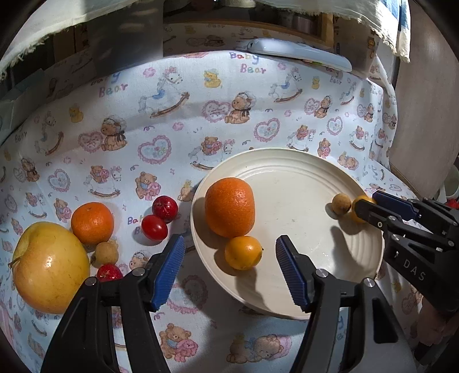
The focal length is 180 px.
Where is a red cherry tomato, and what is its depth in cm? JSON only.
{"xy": [165, 207], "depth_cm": 16.0}
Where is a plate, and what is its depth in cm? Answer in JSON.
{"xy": [295, 185], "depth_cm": 19.5}
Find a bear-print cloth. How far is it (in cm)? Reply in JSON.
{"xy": [126, 154], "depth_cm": 15.6}
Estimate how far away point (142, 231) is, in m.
0.147
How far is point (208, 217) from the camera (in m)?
0.129
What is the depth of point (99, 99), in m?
0.106
